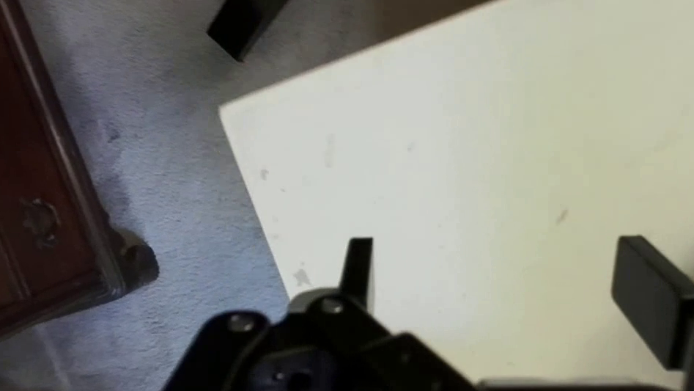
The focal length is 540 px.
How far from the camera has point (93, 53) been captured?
3.553 feet

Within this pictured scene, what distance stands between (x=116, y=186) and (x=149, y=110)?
170 mm

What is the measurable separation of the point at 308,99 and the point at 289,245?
91mm

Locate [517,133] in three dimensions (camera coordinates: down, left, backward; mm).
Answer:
(-35, -97, -297)

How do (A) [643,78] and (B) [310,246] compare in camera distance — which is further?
(B) [310,246]

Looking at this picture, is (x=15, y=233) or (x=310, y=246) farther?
(x=15, y=233)

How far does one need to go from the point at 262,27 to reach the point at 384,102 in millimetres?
728

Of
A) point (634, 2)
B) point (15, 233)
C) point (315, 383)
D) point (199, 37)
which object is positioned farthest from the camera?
point (199, 37)

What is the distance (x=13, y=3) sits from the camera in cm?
100.5

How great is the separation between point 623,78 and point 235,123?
22.4 cm

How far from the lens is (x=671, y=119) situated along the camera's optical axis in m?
0.278

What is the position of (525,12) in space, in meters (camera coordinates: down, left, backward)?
(-0.100, -0.097, -0.284)

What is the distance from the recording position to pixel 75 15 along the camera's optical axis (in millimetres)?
1076

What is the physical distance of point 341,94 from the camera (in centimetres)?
31.5

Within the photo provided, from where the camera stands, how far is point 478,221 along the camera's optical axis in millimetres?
311

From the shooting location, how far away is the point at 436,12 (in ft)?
3.086

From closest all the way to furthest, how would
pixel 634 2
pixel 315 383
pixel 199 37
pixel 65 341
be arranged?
pixel 315 383, pixel 634 2, pixel 199 37, pixel 65 341

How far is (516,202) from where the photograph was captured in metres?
0.304

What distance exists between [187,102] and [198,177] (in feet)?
0.481

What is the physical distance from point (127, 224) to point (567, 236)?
1.009 m

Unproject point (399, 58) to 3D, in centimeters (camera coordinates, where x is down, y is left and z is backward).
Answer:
(-7.8, -3.0, -30.4)

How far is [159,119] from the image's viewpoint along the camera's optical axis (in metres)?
1.083
